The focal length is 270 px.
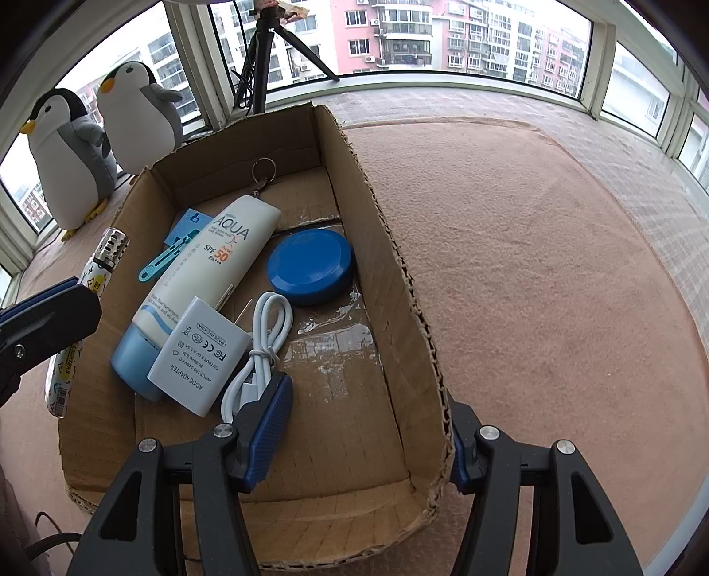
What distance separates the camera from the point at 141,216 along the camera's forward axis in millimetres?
161

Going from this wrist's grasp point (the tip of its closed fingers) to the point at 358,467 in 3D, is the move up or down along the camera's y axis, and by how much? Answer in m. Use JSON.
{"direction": "down", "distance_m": 0.033}

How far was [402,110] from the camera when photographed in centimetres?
29.9

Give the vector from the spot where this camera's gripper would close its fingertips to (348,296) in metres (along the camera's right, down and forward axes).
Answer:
(-0.004, -0.042, 0.017)

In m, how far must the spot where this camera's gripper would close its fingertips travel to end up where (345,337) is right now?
0.023

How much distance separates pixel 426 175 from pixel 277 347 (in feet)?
0.592

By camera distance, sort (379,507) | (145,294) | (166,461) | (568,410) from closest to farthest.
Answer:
1. (166,461)
2. (379,507)
3. (568,410)
4. (145,294)

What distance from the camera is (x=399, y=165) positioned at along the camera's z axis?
0.216 metres

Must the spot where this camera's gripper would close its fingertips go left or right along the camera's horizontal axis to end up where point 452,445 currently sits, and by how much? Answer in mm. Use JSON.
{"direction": "right", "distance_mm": 24}

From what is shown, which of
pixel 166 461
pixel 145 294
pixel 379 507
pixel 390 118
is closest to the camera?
pixel 166 461

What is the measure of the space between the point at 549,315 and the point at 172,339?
20.1 cm

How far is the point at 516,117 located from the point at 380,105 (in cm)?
21.8

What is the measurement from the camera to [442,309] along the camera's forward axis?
144mm

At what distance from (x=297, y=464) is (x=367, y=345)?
0.216 feet

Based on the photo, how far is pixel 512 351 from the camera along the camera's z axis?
0.128 metres

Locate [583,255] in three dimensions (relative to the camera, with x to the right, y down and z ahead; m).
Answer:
(0.176, -0.040, 0.153)

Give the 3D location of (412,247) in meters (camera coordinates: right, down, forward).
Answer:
(0.036, -0.038, 0.167)

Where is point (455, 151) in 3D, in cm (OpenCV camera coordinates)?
(10.0, -15.5, 22.7)

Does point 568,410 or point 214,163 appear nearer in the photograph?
point 568,410

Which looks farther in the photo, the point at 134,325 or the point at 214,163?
the point at 214,163

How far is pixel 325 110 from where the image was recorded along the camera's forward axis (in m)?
0.160

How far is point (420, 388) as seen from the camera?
0.260 ft

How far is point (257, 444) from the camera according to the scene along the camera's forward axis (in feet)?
0.241

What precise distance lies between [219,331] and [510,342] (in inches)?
5.75

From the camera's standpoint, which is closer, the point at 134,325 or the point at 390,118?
the point at 134,325

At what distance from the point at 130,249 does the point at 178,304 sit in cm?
8.5

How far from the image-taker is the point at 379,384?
122mm
